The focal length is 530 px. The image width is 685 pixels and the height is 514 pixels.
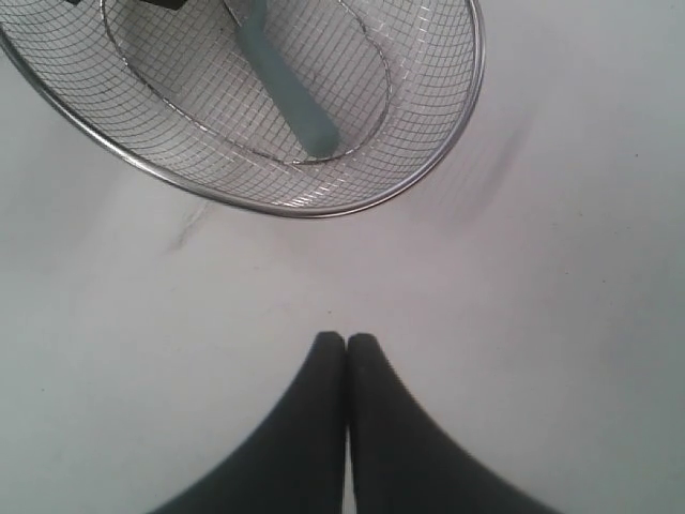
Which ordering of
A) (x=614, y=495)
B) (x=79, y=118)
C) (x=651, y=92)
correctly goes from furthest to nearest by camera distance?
(x=651, y=92)
(x=614, y=495)
(x=79, y=118)

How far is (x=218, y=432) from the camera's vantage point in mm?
331

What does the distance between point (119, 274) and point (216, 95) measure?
5.25 inches

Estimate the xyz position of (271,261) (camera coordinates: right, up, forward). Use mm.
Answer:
(-46, -19, 343)

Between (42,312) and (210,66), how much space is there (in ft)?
0.633

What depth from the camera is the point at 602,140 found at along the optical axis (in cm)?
34.8

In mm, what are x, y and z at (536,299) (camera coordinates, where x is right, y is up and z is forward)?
(124, -42, 337)

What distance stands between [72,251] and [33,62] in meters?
0.116

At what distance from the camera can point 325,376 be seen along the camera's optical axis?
0.311 feet

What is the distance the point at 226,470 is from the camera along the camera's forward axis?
0.068m

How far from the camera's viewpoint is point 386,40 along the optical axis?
1.158 feet

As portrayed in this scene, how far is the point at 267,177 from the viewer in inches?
13.67

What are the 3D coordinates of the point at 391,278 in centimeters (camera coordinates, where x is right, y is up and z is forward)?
(3.2, -3.0, 34.0)

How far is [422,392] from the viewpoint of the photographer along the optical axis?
1.087ft

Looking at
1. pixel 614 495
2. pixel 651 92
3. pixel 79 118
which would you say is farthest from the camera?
pixel 651 92

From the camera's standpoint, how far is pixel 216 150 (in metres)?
0.349

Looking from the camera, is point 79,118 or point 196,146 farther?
point 196,146

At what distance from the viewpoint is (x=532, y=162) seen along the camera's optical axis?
0.347 meters

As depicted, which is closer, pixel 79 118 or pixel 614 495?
pixel 79 118

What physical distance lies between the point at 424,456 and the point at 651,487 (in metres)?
0.330

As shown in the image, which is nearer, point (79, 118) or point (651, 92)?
point (79, 118)

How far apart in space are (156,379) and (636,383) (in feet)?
0.980

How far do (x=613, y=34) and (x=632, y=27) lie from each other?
1.4 centimetres
